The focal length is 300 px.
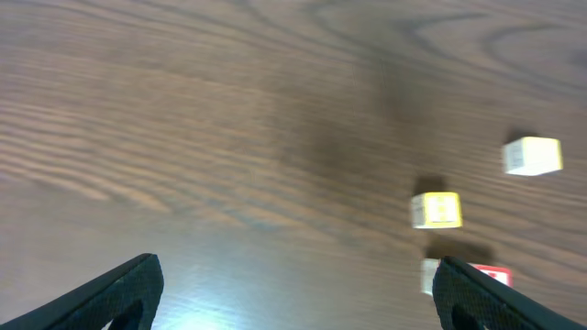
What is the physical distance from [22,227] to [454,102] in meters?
0.445

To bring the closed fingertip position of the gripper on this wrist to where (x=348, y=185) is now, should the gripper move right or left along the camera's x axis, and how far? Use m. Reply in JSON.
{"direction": "right", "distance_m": 0.052}

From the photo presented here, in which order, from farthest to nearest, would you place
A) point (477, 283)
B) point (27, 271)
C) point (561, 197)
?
point (561, 197)
point (27, 271)
point (477, 283)

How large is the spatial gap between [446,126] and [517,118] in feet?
0.260

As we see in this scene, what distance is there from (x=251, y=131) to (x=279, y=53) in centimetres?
9.4

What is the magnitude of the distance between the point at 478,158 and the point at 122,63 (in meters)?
0.387

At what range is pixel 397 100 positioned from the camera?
0.315 meters

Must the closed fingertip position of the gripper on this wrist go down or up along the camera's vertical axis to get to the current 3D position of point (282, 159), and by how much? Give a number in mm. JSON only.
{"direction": "up", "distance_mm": 39}

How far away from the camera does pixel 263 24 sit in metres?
0.334

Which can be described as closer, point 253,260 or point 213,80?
point 253,260

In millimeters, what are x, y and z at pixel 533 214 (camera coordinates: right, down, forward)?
(232, 48, 288)

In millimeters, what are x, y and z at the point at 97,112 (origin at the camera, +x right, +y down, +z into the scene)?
(-205, -55, 306)

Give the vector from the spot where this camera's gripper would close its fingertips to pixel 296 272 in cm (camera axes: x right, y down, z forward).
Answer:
(0.2, 6.4, 17.7)

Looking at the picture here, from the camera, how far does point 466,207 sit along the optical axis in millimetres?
289

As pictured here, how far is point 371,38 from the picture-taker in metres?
0.332

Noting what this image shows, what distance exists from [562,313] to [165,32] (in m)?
0.483

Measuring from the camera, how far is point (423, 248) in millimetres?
279

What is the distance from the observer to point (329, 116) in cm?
30.9

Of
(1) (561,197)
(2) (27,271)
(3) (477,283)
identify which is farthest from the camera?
(1) (561,197)

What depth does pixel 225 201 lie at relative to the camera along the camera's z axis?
0.940ft

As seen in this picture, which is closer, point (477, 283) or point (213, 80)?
point (477, 283)

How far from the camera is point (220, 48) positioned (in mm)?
326

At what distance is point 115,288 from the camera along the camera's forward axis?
0.239ft

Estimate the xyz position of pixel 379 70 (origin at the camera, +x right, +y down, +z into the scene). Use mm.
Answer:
(90, -103, 323)

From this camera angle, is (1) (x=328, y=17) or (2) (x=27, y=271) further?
(1) (x=328, y=17)

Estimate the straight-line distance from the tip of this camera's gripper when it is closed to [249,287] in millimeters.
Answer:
194

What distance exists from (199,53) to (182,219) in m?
0.178
